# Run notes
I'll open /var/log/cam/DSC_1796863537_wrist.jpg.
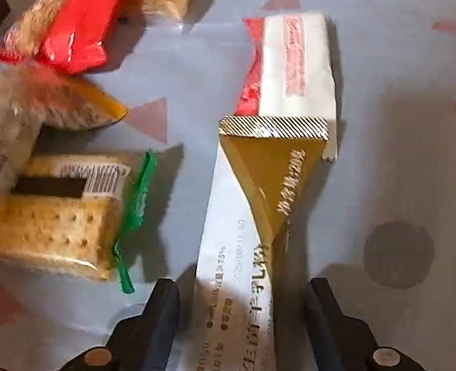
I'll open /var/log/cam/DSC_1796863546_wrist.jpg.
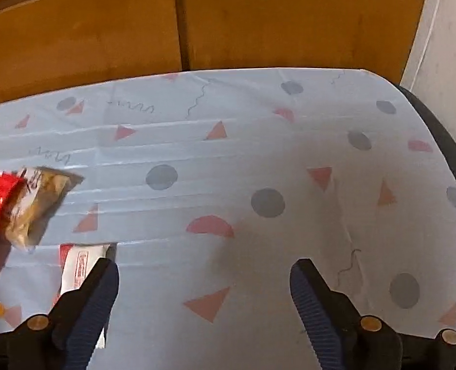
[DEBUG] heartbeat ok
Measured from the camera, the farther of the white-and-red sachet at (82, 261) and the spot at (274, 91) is the spot at (274, 91).
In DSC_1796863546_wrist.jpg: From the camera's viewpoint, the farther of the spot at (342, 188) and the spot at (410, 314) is the spot at (342, 188).
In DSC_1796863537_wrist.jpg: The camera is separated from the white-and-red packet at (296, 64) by 0.155 meters.
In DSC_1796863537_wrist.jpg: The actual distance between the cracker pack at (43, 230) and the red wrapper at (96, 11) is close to 0.131 meters.
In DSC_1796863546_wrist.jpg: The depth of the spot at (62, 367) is 0.057 meters.
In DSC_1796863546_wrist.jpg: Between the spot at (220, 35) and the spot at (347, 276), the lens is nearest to the spot at (347, 276).
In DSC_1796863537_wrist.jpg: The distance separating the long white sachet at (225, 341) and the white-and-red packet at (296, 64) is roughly 0.119 meters.
